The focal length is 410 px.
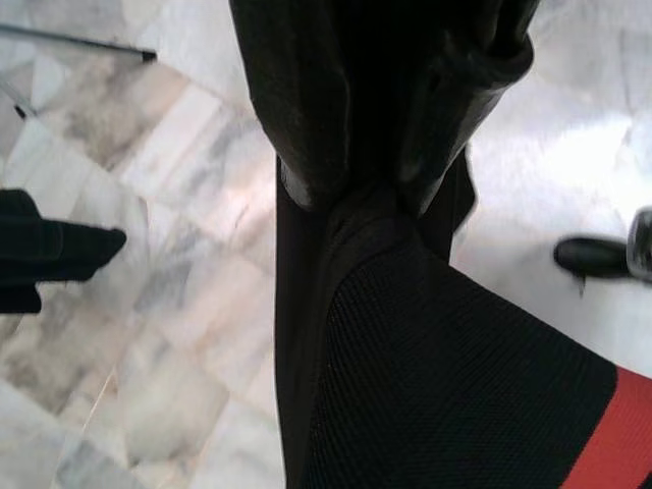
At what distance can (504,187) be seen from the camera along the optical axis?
709 millimetres

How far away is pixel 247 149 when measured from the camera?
894 millimetres

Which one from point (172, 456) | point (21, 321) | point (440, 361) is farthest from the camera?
point (21, 321)

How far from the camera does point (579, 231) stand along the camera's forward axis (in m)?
0.67

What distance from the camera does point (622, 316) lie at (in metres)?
0.64

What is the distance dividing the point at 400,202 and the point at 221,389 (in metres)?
0.89

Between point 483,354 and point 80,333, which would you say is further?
point 80,333

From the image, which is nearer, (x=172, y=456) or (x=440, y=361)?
(x=440, y=361)

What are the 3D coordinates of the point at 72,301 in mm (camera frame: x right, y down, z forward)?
(-642, 121, 1019)

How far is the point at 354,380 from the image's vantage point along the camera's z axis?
0.209 ft

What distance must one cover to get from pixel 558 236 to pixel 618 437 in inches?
27.44

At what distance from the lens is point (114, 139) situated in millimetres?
1011

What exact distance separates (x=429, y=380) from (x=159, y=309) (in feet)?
3.17

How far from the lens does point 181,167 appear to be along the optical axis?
0.94 m

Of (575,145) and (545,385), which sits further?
(575,145)

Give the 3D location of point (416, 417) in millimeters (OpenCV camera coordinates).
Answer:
(14, 25, 63)

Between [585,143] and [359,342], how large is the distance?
78.0 centimetres

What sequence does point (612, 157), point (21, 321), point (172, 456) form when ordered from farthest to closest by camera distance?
1. point (21, 321)
2. point (172, 456)
3. point (612, 157)

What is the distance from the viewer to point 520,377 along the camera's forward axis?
0.235ft

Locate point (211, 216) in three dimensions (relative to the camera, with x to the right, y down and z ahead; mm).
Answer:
(-259, -82, 909)

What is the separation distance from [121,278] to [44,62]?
668mm

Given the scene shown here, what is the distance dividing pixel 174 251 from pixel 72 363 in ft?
1.33

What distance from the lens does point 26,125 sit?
1.12 meters
